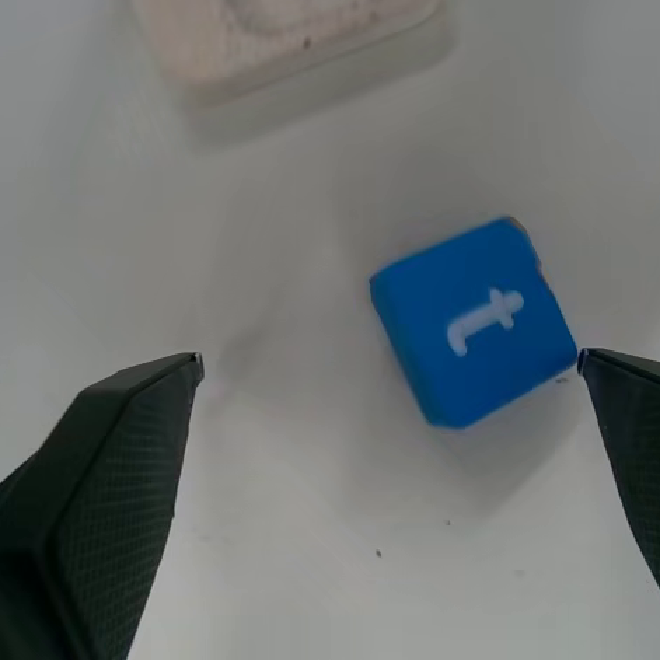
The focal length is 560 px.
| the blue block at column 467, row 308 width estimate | 0.034 m |
